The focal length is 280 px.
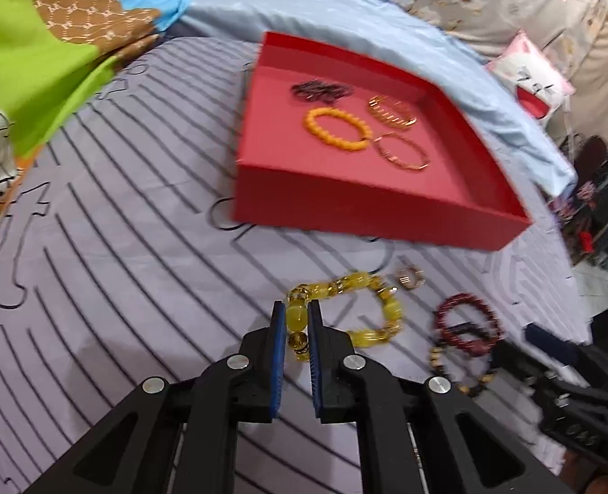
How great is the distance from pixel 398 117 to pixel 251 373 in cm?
31.8

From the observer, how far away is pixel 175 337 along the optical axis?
4.75 inches

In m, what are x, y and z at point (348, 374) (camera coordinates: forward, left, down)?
(0.074, -0.013, 0.037)

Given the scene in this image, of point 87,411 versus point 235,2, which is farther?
point 235,2

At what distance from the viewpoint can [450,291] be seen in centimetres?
18.3

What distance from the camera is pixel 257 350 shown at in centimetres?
8.7

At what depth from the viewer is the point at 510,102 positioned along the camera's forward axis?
626 mm

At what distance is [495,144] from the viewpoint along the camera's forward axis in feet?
1.254

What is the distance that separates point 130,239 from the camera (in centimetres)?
13.6

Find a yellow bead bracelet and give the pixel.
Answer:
(363,305)

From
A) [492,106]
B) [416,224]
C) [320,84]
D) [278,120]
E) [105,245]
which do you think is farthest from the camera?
[492,106]

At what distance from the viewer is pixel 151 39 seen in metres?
0.273

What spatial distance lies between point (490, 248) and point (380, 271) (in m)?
0.126

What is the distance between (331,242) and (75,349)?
6.36 inches

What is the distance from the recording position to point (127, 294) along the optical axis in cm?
12.2

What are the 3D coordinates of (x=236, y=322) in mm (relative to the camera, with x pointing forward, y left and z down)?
(134, 34, 38)

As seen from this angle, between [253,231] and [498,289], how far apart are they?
0.211 meters

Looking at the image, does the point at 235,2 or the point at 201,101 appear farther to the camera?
the point at 235,2
